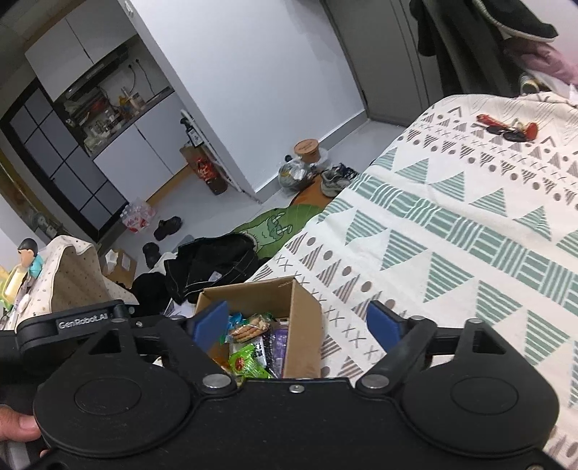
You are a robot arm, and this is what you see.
### which of the surface at x=198, y=19 and the surface at x=200, y=186 does the camera see from farther away
Answer in a sentence.
It would be the surface at x=200, y=186.

### Depth reading at the surface at x=450, y=124? Answer in a sentence.
I'd estimate 49 cm.

### In this picture, how far from the camera is the surface at x=475, y=175? Answer in a sentence.
It's roughly 39 cm from the lens.

### Find the distance between the surface at x=181, y=286 and the camera. Answer in a sentence.
It's about 100 cm away.

### How far away from the viewer does the surface at x=163, y=302 sit? Tell me briefly.
116 cm or so.

### Measure the surface at x=181, y=286 to the surface at x=443, y=169, straight line. Answer in a sentence.
That's roughly 98 cm.

### Where along the depth axis is the surface at x=443, y=169, counting from the camera? Tell me briefly.
Close to 43 cm.

